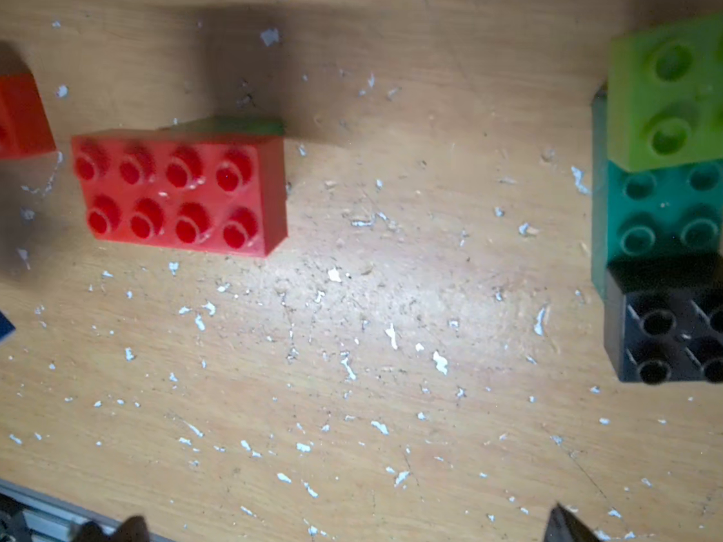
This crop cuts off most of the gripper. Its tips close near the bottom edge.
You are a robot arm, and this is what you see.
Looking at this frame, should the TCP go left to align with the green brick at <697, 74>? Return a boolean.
false

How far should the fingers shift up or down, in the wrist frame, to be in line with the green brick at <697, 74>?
up by 8.5 centimetres

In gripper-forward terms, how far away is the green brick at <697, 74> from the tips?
around 5.1 centimetres

